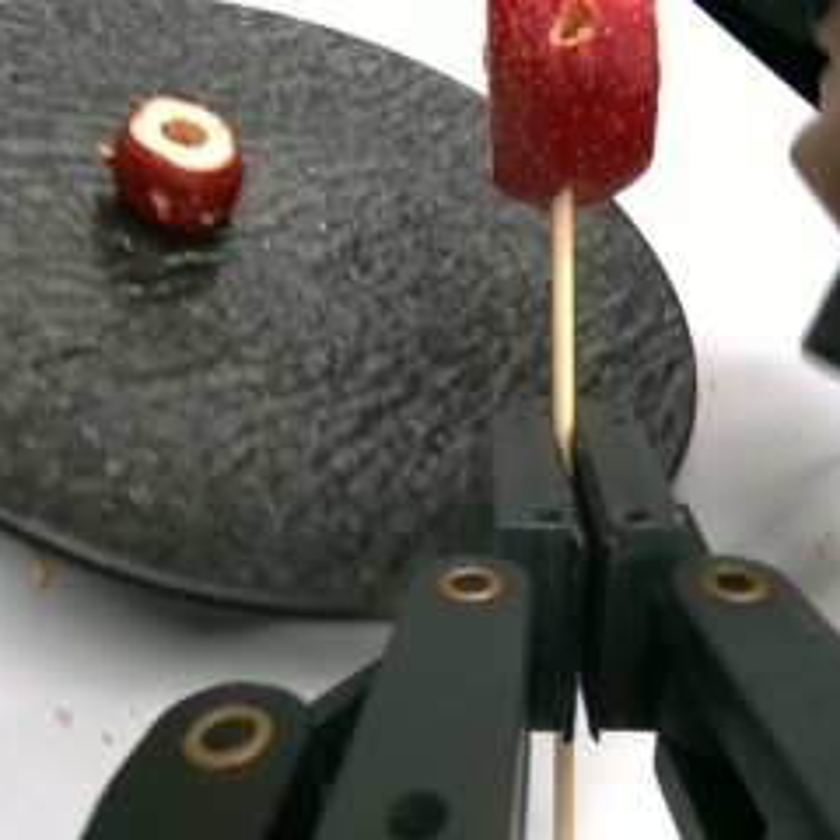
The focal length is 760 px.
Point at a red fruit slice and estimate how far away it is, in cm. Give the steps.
Location: (568, 47)
Endpoints: (491, 103), (656, 103)
Span in the image = 656 - 491 = 165 px
Real span ≈ 2.0 cm
Distance = focal length * real span / span in the image = 760 * 2.0 / 165 = 9.2 cm
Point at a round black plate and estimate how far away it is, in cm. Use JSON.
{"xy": [204, 407], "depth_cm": 15.3}
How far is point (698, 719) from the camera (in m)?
0.070
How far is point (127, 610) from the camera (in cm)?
13.4
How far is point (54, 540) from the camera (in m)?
0.114
